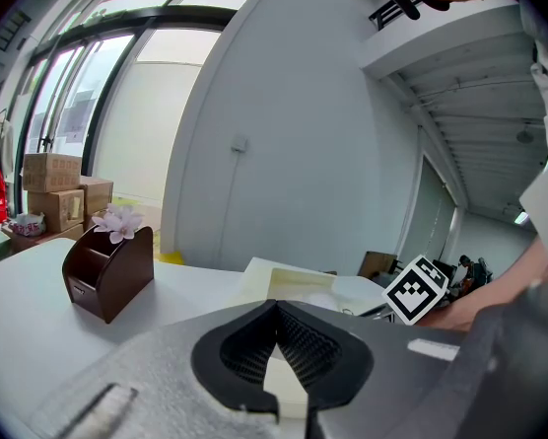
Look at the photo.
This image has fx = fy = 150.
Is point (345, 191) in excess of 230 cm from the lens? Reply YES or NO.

NO

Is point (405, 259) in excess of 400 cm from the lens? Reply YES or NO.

NO

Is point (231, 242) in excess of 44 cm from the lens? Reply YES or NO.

YES

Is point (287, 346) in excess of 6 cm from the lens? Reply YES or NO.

YES

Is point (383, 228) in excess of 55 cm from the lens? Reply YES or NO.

YES

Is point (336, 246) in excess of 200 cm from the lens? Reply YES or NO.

NO

